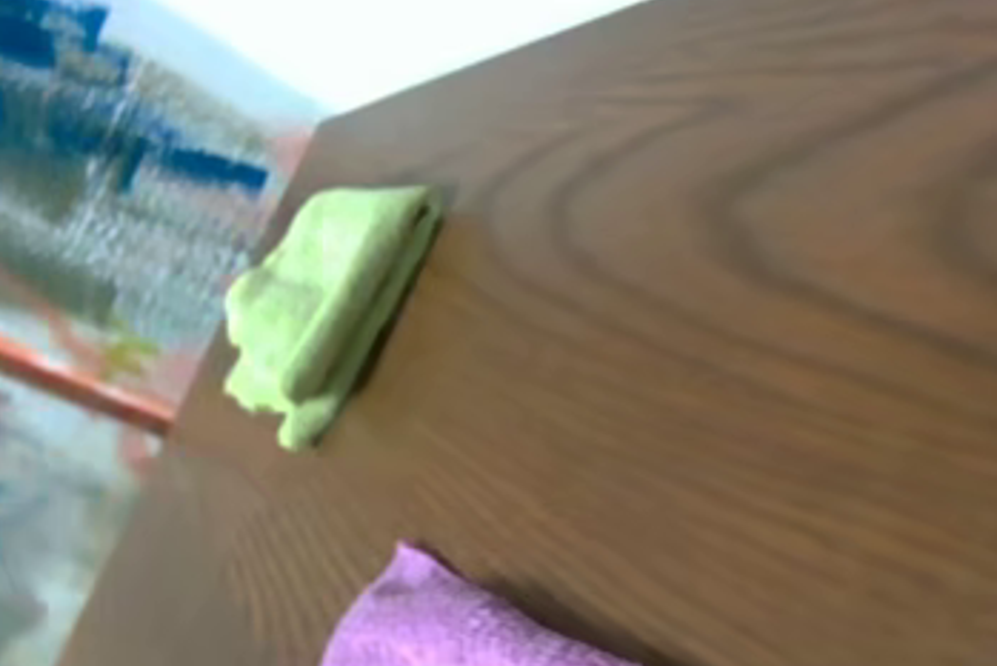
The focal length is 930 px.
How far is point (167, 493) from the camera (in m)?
0.790
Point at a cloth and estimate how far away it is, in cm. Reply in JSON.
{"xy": [315, 298], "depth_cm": 49.1}
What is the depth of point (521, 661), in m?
0.265
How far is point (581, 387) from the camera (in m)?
0.317
